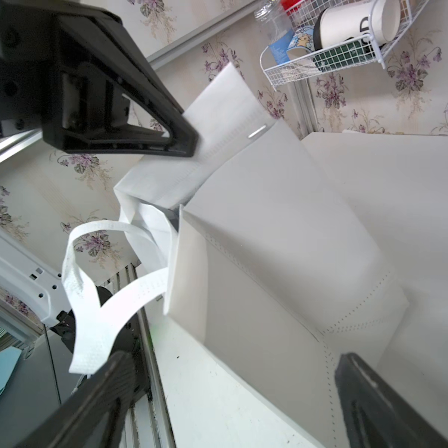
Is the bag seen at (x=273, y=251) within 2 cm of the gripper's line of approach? No.
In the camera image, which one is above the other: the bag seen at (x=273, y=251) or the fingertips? The bag seen at (x=273, y=251).
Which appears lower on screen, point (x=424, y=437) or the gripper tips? Point (x=424, y=437).
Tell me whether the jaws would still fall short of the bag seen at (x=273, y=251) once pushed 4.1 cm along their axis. Yes.
